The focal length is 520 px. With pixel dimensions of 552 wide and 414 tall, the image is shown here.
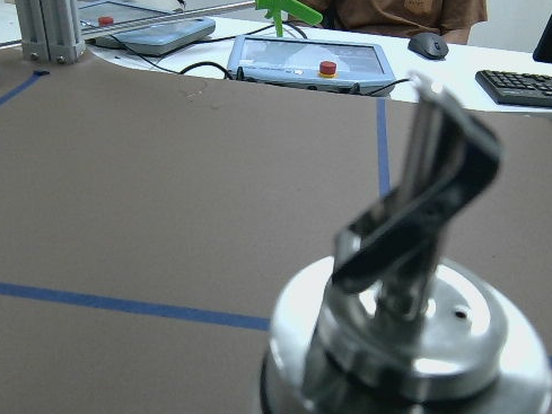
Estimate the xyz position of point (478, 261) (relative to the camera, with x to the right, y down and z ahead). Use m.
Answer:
(0.152, 0.041, 0.386)

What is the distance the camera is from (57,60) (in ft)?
2.11

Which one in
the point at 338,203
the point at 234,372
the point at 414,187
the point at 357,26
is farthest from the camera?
the point at 357,26

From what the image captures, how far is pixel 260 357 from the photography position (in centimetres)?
29.7

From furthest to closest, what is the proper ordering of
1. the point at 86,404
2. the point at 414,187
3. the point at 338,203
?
the point at 338,203 → the point at 86,404 → the point at 414,187

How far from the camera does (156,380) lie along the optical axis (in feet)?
0.91

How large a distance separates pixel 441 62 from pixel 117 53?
26.27 inches

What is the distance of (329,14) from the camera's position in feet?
5.16

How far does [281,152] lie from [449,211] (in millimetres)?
436

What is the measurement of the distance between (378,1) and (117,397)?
4.625 feet

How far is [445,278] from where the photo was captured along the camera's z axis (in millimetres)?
99

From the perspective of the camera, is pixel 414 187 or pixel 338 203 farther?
pixel 338 203

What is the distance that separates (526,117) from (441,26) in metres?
0.96

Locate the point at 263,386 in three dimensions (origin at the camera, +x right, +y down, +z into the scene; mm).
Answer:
(-2, 35, 100)

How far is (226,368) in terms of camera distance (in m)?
0.29

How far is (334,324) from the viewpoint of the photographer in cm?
8.8

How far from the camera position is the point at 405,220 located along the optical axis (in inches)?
3.12

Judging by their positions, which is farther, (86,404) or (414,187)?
(86,404)

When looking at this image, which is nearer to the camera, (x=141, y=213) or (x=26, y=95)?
(x=141, y=213)

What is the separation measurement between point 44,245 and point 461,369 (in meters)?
0.34

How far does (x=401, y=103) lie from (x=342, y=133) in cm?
12.6

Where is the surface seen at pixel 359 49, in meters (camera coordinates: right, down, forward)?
(0.169, -0.320, 1.063)

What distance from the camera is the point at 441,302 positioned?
9.3 centimetres
